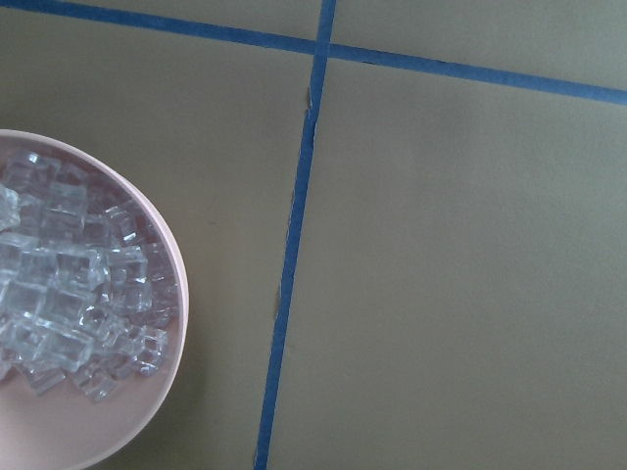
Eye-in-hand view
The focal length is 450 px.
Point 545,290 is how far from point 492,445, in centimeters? It's about 13.3 cm.
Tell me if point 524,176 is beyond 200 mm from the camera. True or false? True.
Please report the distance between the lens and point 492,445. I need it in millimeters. Somewhere near 367 mm.
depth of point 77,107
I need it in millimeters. I'd estimate 334 mm.
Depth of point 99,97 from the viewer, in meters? I'd say 0.334 m.
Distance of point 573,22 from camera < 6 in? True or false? False.
